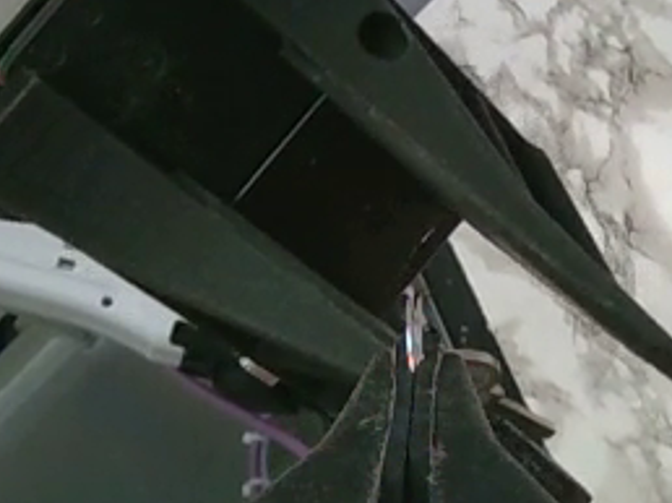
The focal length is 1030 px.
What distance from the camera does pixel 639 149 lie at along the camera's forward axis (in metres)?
0.557

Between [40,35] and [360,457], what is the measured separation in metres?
0.113

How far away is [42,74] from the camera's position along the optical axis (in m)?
0.184

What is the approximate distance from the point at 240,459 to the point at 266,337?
0.532 m

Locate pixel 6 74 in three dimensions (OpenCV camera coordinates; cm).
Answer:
(-5.6, -3.0, 18.3)

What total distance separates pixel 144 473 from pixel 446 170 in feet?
2.095

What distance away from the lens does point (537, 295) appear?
0.571 m

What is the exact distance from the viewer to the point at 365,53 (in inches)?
7.16

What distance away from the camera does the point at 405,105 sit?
7.13 inches

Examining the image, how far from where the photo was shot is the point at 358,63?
18.1 centimetres

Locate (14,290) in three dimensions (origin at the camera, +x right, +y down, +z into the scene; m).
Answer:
(-0.154, 0.019, 0.516)

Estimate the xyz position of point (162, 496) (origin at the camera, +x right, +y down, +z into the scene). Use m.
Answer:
(-0.120, 0.173, 0.745)

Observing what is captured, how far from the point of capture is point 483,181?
178 millimetres

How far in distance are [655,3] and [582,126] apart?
0.086 meters

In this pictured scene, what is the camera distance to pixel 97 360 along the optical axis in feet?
2.902

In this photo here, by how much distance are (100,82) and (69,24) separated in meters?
0.011

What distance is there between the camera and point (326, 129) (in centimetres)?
21.0

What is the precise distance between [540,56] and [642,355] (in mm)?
497
